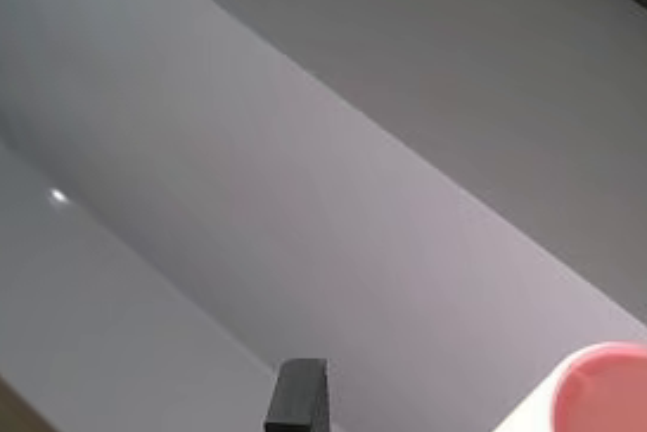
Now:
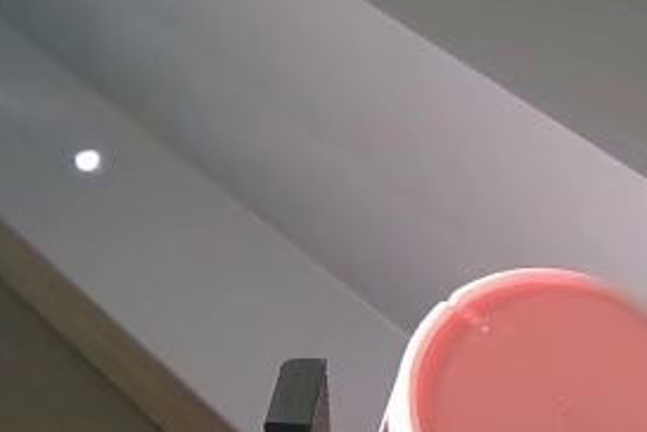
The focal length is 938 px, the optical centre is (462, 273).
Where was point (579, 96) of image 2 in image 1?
[478, 162]
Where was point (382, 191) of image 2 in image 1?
[267, 230]
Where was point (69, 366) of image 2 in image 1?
out of view
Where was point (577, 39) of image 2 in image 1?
[476, 109]
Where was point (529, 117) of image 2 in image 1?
[431, 177]
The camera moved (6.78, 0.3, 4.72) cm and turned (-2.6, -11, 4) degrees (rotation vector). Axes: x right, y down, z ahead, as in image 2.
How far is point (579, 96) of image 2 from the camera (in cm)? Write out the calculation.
Same point in image 1: (478, 162)
Lens distortion: small
With the camera's turn undone = (478, 162) rotated by (2.6, 11, -4) degrees = (652, 108)
Disparity in x = 652 - 579 = 73 px
Pixels from centre = 652 - 462 = 190 px
Depth = (focal length · move right - pixels from centre · move ahead) / disparity = (938 · 6.78 - 190 · 4.72) / 73 = (6359.64 - 896.8) / 73 = 5462.84 / 73 = 74.8 cm
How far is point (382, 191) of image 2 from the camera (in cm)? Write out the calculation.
Same point in image 1: (267, 230)
Lens distortion: small
With the camera's turn undone = (267, 230) rotated by (2.6, 11, -4) degrees = (445, 196)
Disparity in x = 445 - 382 = 63 px
Pixels from centre = 445 - 462 = -17 px
Depth = (focal length · move right - pixels from centre · move ahead) / disparity = (938 · 6.78 - (-17) · 4.72) / 63 = (6359.64 - (-80.24)) / 63 = 6439.88 / 63 = 102.2 cm
